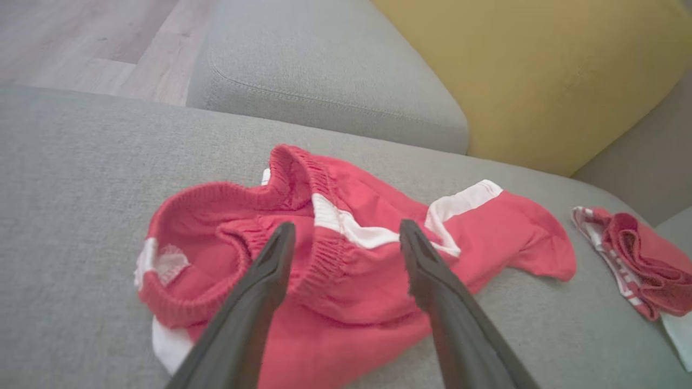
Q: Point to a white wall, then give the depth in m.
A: Can't see any white wall.
